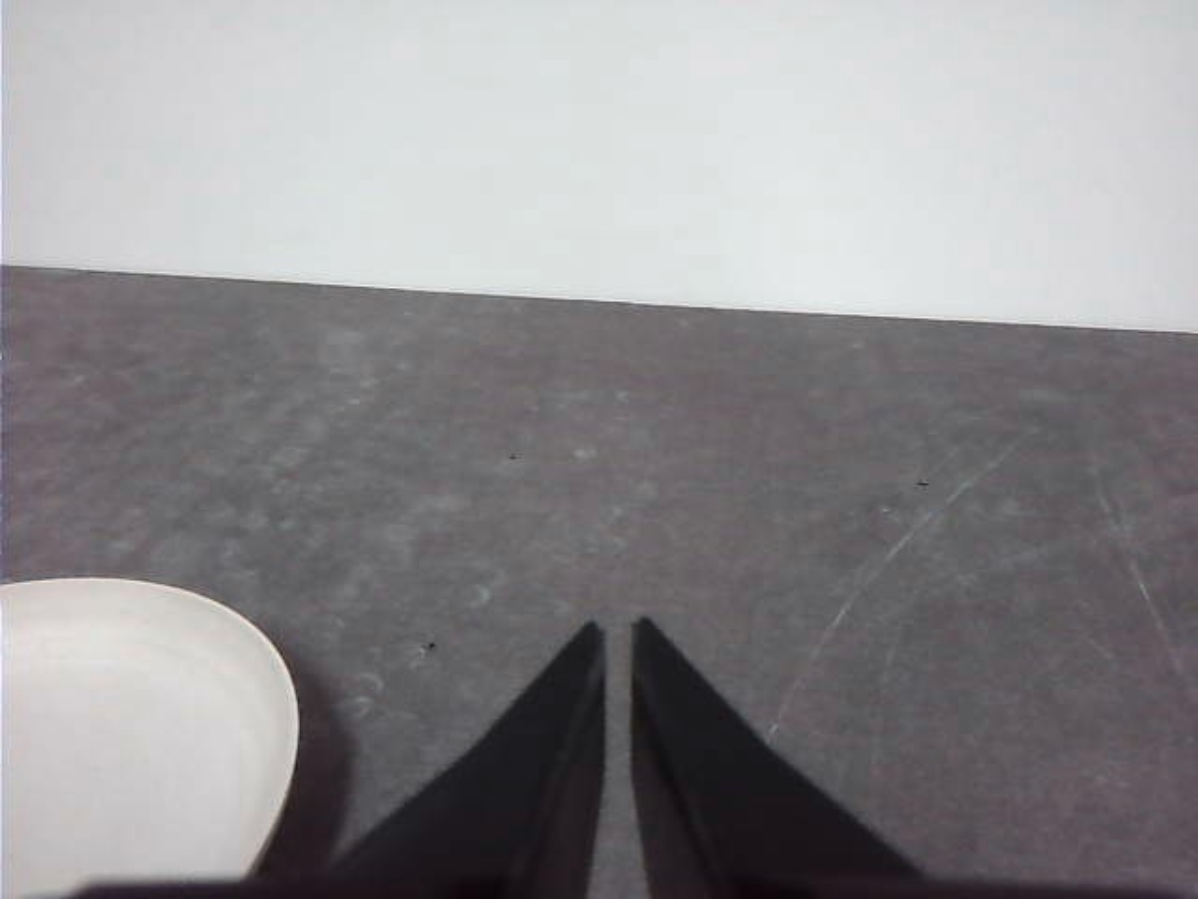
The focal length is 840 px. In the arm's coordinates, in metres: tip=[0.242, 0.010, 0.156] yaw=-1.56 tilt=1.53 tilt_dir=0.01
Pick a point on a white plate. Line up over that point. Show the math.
White plate: at (152, 716)
Spot straight below the gripper: below the image
Offset right in the image ≈ -0.160 m
Offset up in the image ≈ 0.130 m
Image right, in the arm's axes = (cos(yaw), sin(yaw)) = (cos(-1.56), sin(-1.56)) = (0.011, -1.000)
Image up, in the arm's axes = (-sin(yaw), cos(yaw)) = (1.000, 0.011)
Move = offset right * image right + offset up * image up = -0.160 * (0.011, -1.000) + 0.130 * (1.000, 0.011) = (0.128, 0.161) m
Goal = tip + move = (0.242, 0.010) + (0.128, 0.161) = (0.370, 0.171) m
Distance to move = sqrt(0.128^2 + 0.161^2) = 0.206 m
Already lined up (within 0.02 m)? 0.206 >= 0.02, so no
